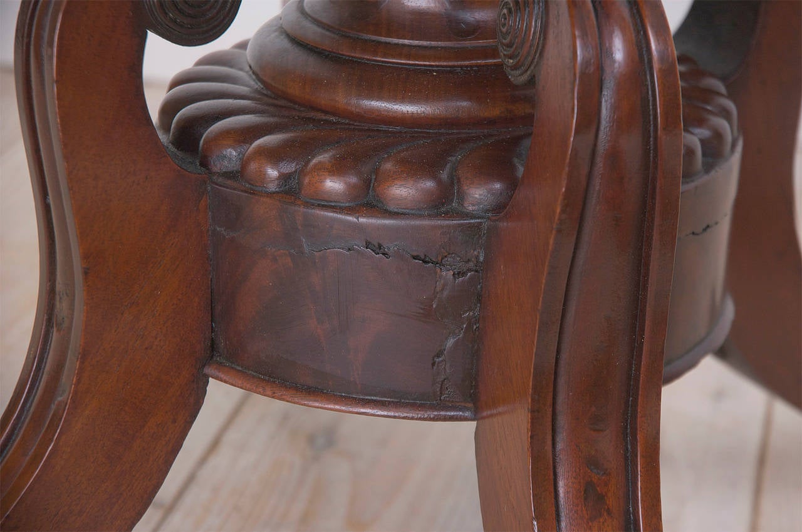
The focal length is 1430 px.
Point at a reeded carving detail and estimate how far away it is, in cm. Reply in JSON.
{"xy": [383, 154], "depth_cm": 67.9}
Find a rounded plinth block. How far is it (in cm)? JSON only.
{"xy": [395, 210], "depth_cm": 66.3}
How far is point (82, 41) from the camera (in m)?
0.643
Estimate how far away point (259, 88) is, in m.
0.758
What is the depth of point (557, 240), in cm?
59.7
